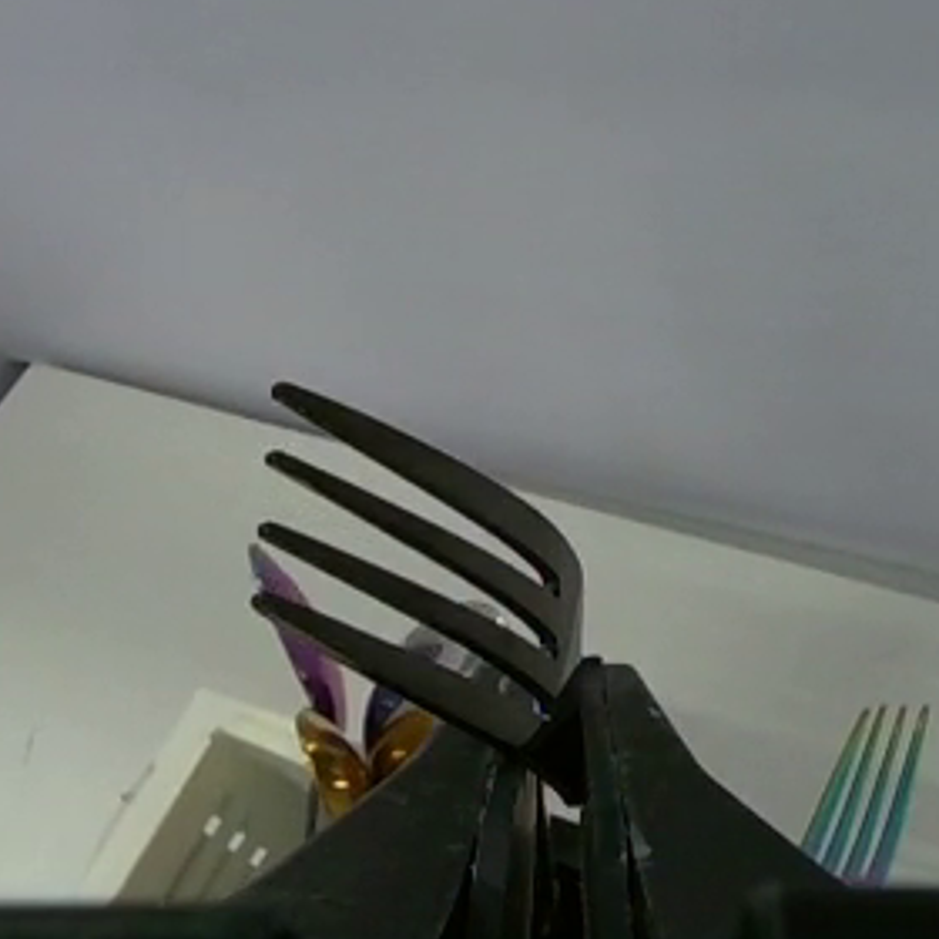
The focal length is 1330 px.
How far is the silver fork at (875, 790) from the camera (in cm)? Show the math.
Physical span: about 2.7 cm
Endpoints: (828, 774), (908, 801)
Apparent span = sqrt((908 - 828)^2 + (801 - 774)^2) = 84 px
Distance = focal length * physical span / apparent span = 1330 * 2.7 / 84 = 42.8 cm
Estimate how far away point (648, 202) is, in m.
0.393
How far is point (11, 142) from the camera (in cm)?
56.1
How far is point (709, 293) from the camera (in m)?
0.416
